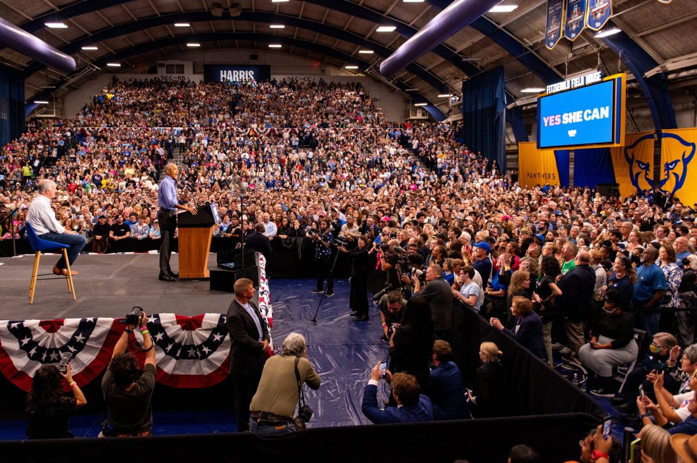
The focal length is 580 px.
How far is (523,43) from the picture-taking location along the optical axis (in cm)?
2141

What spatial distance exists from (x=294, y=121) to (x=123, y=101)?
10047 millimetres

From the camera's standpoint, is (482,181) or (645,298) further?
(482,181)

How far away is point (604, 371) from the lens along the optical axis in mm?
6172

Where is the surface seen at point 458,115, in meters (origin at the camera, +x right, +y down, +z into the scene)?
(6.17, -6.53, 32.28)

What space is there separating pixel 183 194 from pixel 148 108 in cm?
1599

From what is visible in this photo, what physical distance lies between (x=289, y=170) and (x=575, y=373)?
60.1 ft

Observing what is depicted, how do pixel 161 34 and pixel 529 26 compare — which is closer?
pixel 529 26

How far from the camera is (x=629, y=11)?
1617 cm

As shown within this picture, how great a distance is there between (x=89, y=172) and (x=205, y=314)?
18679 millimetres

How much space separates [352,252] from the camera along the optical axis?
9398 millimetres

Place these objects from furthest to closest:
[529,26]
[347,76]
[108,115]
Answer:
[347,76] → [108,115] → [529,26]

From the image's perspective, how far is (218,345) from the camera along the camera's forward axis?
20.6 feet

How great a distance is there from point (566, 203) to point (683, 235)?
24.5ft

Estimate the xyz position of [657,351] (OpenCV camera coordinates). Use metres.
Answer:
(2.83, 1.10, 5.29)

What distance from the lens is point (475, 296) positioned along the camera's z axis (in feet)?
21.9

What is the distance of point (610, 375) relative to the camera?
20.3ft

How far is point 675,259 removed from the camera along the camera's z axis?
7.12 m

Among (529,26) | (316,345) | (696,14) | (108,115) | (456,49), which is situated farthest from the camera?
(108,115)

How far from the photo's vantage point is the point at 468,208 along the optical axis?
13359 millimetres

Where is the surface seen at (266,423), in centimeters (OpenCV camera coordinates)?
(-62, 145, 434)

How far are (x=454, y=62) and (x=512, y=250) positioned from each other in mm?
20942

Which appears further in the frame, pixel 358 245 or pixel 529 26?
pixel 529 26
